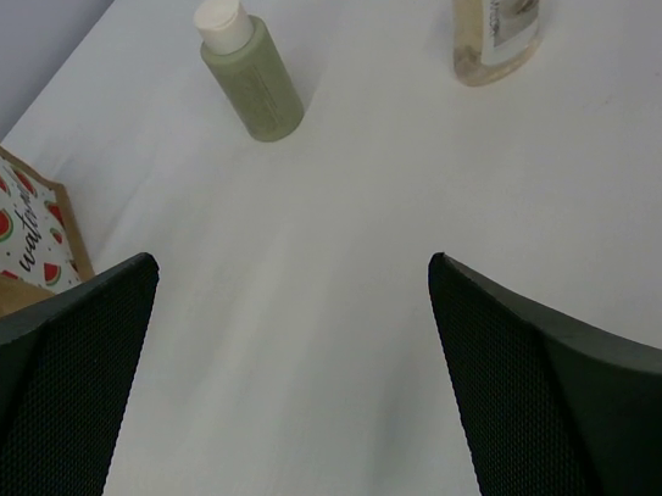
What's the sideways correction so the jaws line up with the bag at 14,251? Answer: Left by 25.7 centimeters.
Is the olive-green bottle left or right of the robot hand? Answer: Left.
Which side of the fingers is the white cap at 224,26 on, and how far over? Answer: Left by 6.3 centimeters.
